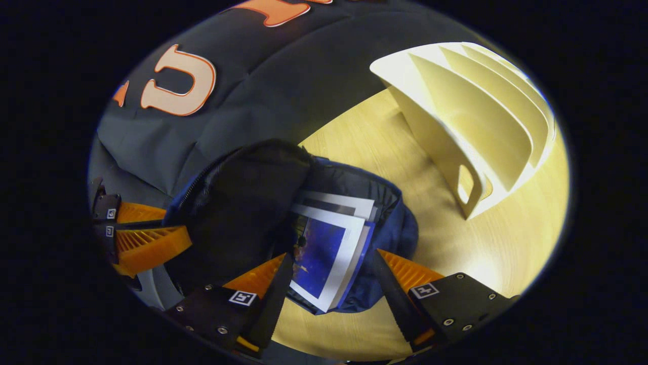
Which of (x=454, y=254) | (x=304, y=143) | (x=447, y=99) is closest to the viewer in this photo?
(x=454, y=254)

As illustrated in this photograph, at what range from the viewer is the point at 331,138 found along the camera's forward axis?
1.480 ft

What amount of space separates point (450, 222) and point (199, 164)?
2.455 feet

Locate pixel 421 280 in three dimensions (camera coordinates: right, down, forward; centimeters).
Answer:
(6.2, 6.8, 7.4)

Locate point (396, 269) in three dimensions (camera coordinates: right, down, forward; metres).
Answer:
(0.052, 0.068, 0.096)

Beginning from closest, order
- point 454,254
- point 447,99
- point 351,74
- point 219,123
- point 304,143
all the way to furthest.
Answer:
point 454,254 < point 447,99 < point 351,74 < point 219,123 < point 304,143

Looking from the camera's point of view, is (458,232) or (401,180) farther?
(401,180)

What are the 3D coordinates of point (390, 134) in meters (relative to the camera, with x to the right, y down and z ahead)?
(0.145, -0.131, 0.323)

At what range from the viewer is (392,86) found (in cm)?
15.5

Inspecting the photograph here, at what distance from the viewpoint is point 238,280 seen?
0.08 meters

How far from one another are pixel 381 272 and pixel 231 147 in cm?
57.0

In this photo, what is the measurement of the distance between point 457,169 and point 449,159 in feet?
0.05

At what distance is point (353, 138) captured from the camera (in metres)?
0.40

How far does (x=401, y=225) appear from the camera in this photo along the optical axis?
0.656ft

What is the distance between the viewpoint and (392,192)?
9.04 inches

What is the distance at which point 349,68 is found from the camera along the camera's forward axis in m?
0.32

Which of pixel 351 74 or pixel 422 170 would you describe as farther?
pixel 351 74

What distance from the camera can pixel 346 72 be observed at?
1.081 ft

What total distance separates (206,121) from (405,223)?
1.898ft

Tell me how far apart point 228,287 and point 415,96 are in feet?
0.81

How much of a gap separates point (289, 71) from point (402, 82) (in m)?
0.28

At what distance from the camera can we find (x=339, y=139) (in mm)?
425

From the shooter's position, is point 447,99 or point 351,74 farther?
point 351,74
